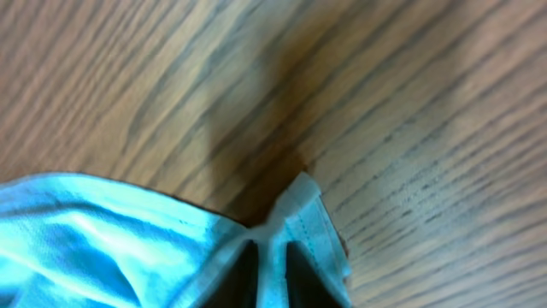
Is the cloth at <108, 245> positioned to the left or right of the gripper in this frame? Left
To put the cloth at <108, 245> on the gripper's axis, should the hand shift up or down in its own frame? Down
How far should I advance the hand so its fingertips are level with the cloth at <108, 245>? 1.1 inches
